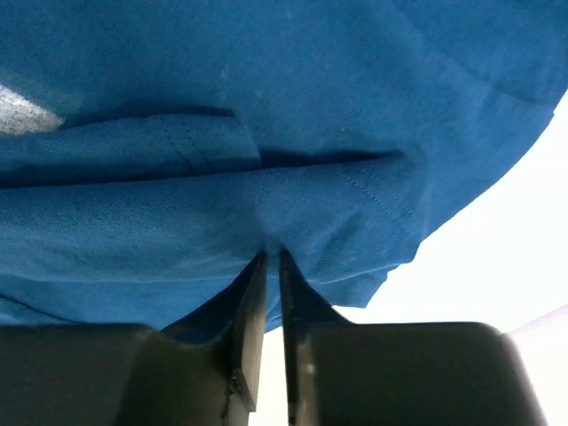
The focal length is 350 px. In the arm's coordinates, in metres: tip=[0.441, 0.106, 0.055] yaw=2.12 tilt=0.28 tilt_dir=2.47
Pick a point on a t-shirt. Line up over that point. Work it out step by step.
T-shirt: pixel (221, 204)
Spot straight below the gripper: (273, 260)
Gap right in the picture ≈ -0.017 m
Gap up in the picture ≈ 0.037 m
Picture right, in the arm's axes = (cos(yaw), sin(yaw)) = (cos(2.12), sin(2.12)) = (-0.522, 0.853)
Picture up, in the arm's axes = (-sin(yaw), cos(yaw)) = (-0.853, -0.522)
Move = gap right × picture right + gap up × picture up = -0.017 × (-0.522, 0.853) + 0.037 × (-0.853, -0.522) = (-0.023, -0.034) m
New position = tip + move = (0.441, 0.106) + (-0.023, -0.034) = (0.418, 0.072) m
Length of the move = √((-0.023)² + (-0.034)²) = 0.041 m
Lined up to begin with (within 0.02 m)? 0.041 ≥ 0.02, so no
